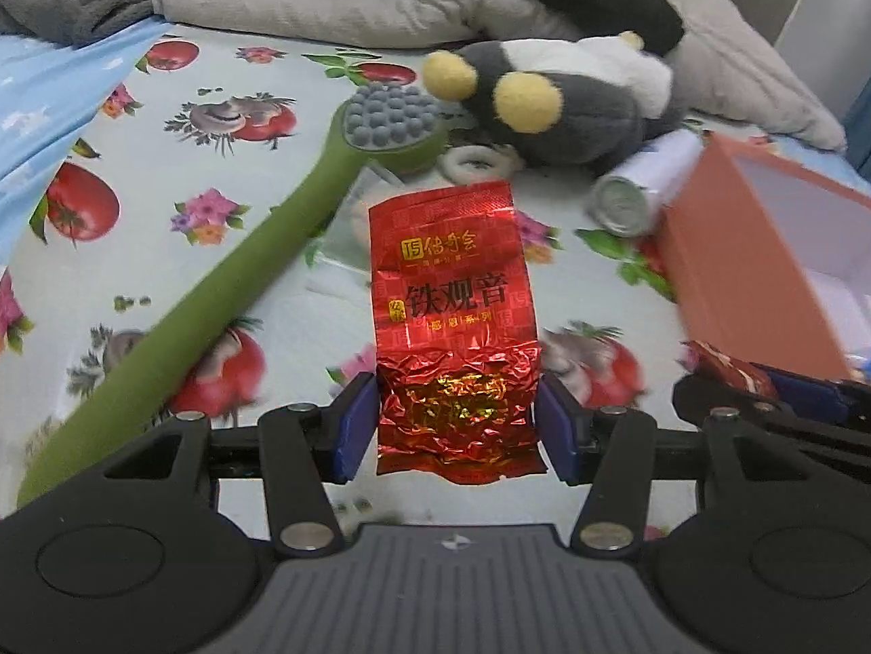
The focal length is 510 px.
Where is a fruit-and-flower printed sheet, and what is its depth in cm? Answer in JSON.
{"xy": [62, 235], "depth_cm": 26.6}
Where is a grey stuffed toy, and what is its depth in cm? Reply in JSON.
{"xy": [566, 102], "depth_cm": 39.2}
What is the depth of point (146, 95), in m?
0.406
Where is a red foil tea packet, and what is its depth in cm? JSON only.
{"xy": [453, 314], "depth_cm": 16.7}
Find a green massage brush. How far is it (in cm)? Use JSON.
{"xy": [393, 127], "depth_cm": 39.6}
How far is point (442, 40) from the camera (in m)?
0.593
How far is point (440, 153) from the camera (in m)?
0.440
